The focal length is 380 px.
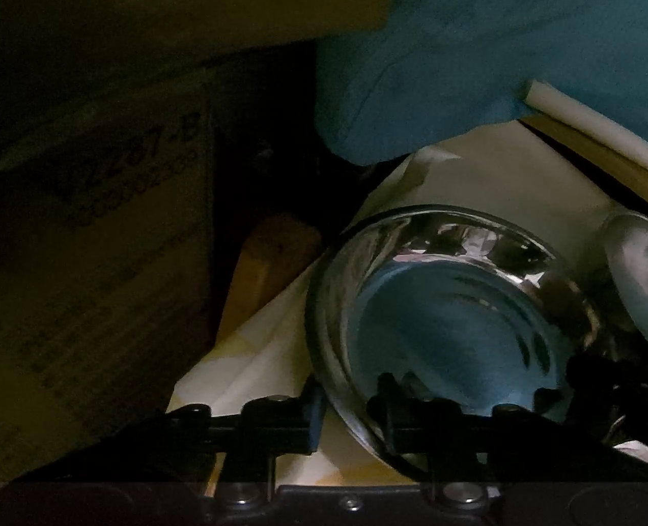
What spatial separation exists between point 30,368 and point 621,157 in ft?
1.204

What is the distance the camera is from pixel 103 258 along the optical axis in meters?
0.110

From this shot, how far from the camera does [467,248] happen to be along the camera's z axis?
186 mm

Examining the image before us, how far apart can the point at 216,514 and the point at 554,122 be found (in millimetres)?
299

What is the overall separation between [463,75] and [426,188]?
9.4 centimetres

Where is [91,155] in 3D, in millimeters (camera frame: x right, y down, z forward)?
(-62, -29, 85)

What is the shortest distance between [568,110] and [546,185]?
0.228 ft

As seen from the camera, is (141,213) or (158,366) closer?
(141,213)

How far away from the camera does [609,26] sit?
17.0 cm

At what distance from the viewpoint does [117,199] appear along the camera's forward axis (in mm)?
104

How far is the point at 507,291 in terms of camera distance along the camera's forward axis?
18.4 centimetres

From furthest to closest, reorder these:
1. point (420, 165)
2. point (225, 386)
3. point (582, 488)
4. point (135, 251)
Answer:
point (420, 165)
point (225, 386)
point (135, 251)
point (582, 488)

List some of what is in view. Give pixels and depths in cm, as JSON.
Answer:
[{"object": "shiny steel bowl", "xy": [449, 327], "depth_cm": 17.3}]

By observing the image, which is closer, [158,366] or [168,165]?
[168,165]

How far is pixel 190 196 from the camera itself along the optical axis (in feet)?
0.437

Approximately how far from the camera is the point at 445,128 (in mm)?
208

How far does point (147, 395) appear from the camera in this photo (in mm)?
175

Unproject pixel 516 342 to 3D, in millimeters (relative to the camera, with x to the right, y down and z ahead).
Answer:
(97, 39, 172)
